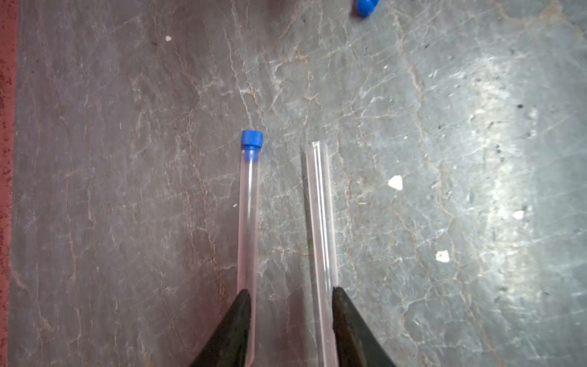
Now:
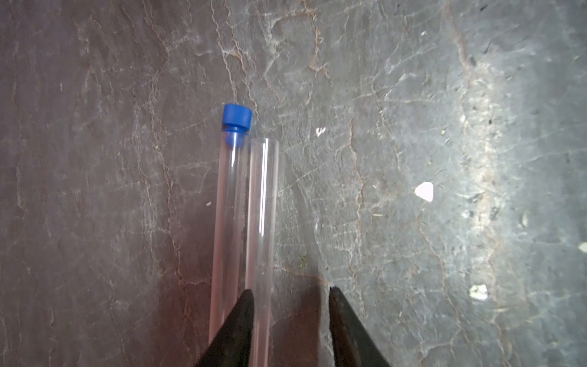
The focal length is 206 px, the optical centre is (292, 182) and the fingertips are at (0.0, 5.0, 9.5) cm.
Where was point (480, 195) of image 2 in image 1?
[437, 182]
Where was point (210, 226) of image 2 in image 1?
[236, 223]
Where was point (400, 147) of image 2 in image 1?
[374, 151]
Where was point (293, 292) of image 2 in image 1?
[302, 268]
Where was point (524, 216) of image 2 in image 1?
[471, 196]
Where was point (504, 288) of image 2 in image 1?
[461, 251]
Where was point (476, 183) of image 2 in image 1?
[433, 174]
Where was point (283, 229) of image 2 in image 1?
[292, 220]
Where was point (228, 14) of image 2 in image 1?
[243, 64]
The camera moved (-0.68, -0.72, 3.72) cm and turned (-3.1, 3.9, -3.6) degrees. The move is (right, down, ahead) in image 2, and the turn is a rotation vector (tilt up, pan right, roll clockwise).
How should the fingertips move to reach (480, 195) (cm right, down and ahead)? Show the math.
In image 1: (437, 182)
Lens distortion: small
With the camera's turn undone = (437, 182) rotated by (3.1, -3.9, 3.6) degrees = (417, 179)
Shift in x = 417 - 480 = -63 px
Pixels from centre = 417 - 292 = 125 px
Depth = (focal length * move right - pixels from centre * move ahead) / shift = (206 * (-0.68) - 125 * 3.72) / (-63) = (-140.08 - 465) / (-63) = -605.08 / (-63) = 9.6 cm
Right of the camera = (x - centre x) * depth / focal length = (480 - 292) * 9.6 / 206 = 8.8 cm
Down from the camera = (y - centre y) * depth / focal length = (195 - 182) * 9.6 / 206 = 0.6 cm
From the fingertips = (right, down, depth) - fingertips = (8.8, 0.6, 9.6) - (0.0, 5.0, 9.5) = (8.8, -4.4, 0.1) cm
Between the fingers? no
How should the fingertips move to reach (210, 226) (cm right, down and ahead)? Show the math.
In image 1: (236, 223)
Lens distortion: small
With the camera's turn undone = (236, 223) rotated by (3.1, -3.9, 3.6) degrees = (219, 208)
Shift in y = 208 - 226 = -18 px
Pixels from centre = 208 - 182 = 26 px
Depth = (focal length * move down - pixels from centre * move ahead) / shift = (206 * (-0.72) - 26 * 3.72) / (-18) = (-148.32 - 96.72) / (-18) = -245.04 / (-18) = 13.6 cm
Right of the camera ~ -5.4 cm
Down from the camera ~ 2.7 cm
From the fingertips = (right, down, depth) - fingertips = (-5.4, 2.7, 13.6) - (0.0, 5.0, 9.5) = (-5.4, -2.3, 4.1) cm
Between the fingers? no
